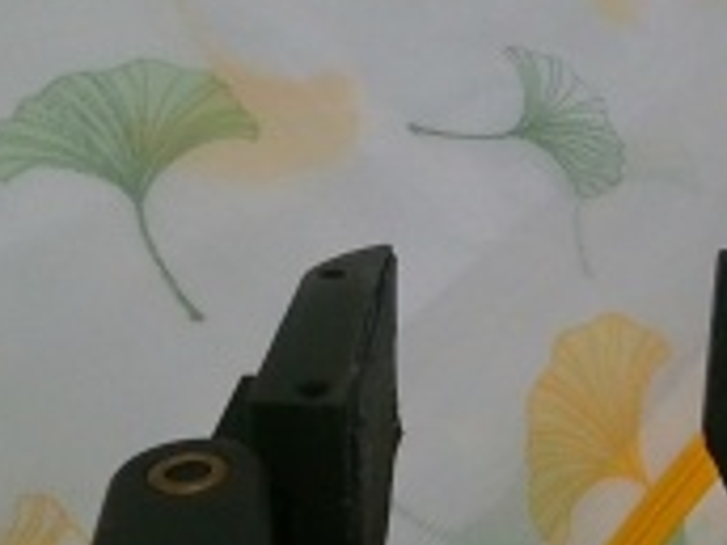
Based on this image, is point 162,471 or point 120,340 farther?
point 120,340

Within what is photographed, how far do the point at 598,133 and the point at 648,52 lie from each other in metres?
0.041

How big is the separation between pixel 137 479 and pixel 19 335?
0.111 metres

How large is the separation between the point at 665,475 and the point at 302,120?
116 mm

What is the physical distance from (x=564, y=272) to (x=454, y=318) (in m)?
0.033

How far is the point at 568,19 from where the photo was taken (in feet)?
0.858

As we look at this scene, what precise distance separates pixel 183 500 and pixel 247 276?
12.5 cm

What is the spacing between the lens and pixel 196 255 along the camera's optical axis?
19.2cm

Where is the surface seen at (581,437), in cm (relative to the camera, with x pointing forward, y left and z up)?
(19.8, -4.8, -3.7)

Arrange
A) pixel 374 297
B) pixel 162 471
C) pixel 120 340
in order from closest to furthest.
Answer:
pixel 162 471
pixel 374 297
pixel 120 340

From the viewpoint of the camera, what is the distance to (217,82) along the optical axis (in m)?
0.213

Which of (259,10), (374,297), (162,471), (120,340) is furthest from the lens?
(259,10)

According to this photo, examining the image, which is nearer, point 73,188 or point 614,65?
point 73,188

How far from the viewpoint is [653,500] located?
0.642 ft

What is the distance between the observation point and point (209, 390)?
0.179m

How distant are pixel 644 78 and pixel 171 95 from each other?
13.4cm

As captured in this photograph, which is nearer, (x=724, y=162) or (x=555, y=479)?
(x=555, y=479)

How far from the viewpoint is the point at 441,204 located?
0.710 ft

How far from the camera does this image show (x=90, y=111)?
200mm

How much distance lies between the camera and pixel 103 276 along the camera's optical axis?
7.25 inches

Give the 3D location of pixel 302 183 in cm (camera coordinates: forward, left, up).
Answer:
(20.8, 1.3, 2.0)

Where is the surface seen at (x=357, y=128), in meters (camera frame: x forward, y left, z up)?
(0.220, 0.001, 0.034)

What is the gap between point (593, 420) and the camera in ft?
0.659
